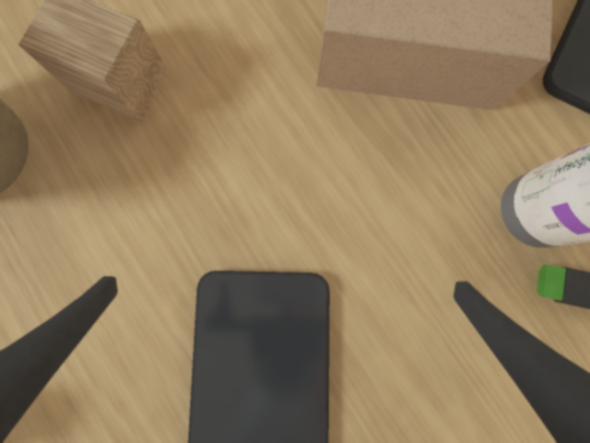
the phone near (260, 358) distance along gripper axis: 76 millimeters
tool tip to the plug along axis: 94 millimeters
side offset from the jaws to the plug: 155 millimeters right
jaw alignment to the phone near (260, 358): 16 millimeters left, 84 millimeters down
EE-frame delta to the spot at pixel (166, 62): 76 millimeters left, 68 millimeters up, 166 millimeters forward
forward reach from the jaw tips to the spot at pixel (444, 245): 113 millimeters
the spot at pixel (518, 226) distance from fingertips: 171 millimeters
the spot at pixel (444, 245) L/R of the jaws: right
